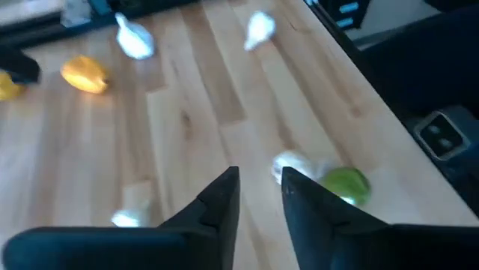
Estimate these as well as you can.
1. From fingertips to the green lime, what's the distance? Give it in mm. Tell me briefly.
The green lime sits 159 millimeters from the gripper's fingertips.
